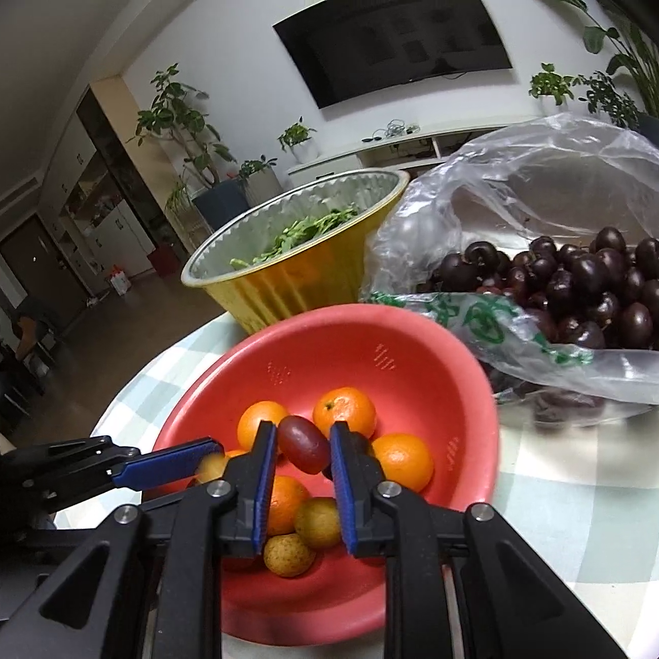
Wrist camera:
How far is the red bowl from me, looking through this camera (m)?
0.161 m
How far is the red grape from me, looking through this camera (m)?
0.118 m
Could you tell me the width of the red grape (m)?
0.017 m
